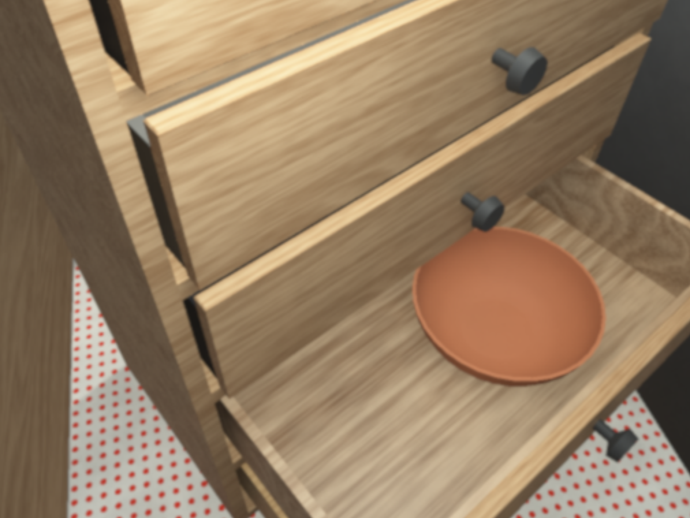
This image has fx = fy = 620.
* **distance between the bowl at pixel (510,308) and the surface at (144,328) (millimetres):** 348
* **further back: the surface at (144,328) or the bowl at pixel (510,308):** bowl at pixel (510,308)
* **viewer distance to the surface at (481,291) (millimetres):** 609
